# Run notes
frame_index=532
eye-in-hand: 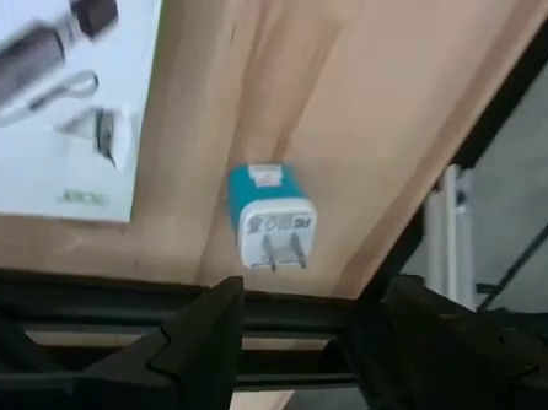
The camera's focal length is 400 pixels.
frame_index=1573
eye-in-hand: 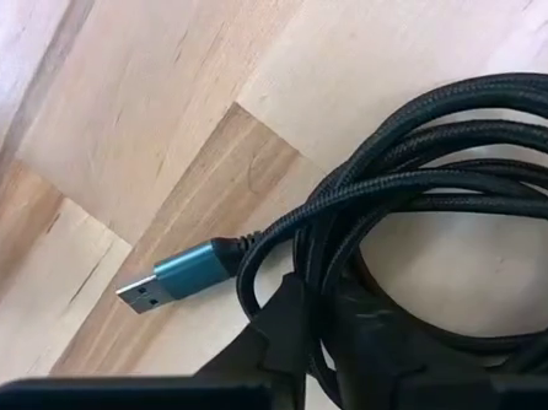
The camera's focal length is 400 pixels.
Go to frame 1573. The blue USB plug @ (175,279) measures 1.2 centimeters across.
